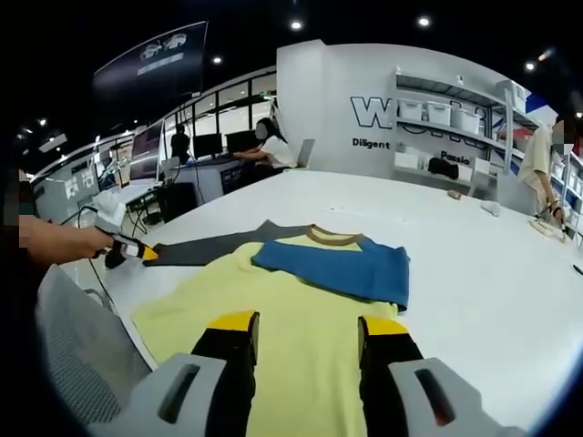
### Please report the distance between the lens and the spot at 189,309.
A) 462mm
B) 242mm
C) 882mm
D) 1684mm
B)

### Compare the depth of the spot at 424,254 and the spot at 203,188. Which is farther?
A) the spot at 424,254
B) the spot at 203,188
B)

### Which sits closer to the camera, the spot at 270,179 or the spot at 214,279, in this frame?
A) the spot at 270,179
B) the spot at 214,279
B)

